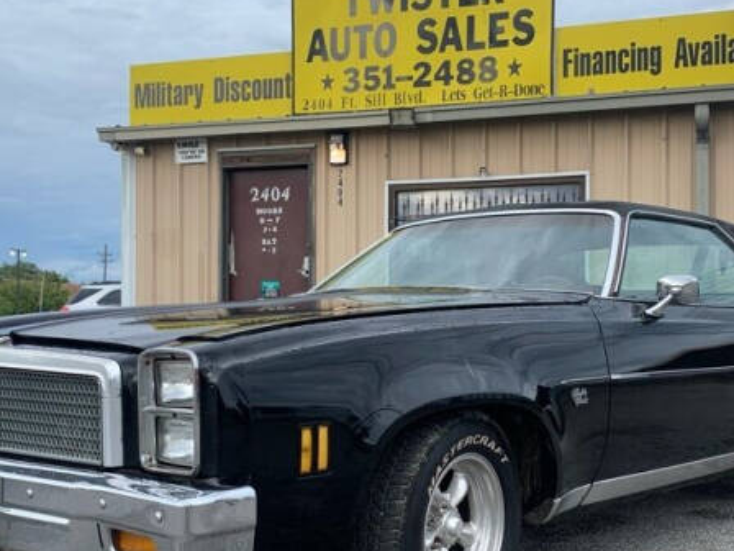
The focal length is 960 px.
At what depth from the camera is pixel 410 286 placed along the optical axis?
3.99 m

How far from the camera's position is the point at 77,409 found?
2628 mm

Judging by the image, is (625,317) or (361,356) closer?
(361,356)

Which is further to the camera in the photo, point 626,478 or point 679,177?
point 679,177

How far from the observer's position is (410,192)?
8.83m

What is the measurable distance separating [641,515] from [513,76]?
4.86m

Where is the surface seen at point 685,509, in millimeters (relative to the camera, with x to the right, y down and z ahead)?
(1611, 1179, 4745)

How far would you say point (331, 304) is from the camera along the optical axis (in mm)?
3359

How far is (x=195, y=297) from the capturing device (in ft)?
30.9

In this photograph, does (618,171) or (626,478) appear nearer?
(626,478)

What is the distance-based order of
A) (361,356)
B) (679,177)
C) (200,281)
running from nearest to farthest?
(361,356)
(679,177)
(200,281)

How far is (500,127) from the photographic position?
8.52m

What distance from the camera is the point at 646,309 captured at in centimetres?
364

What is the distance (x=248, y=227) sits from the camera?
9.30m

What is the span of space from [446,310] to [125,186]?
729 centimetres

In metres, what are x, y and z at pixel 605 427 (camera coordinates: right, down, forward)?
(0.83, 0.53, 3.31)

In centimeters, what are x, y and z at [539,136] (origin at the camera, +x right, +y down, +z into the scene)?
(151, -120, 840)

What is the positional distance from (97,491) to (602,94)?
21.6ft

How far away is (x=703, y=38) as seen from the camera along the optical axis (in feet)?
26.2

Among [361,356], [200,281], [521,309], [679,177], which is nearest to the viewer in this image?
[361,356]

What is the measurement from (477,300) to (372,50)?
6.11 m

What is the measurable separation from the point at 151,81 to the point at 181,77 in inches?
13.6

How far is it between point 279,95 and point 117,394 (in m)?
7.02
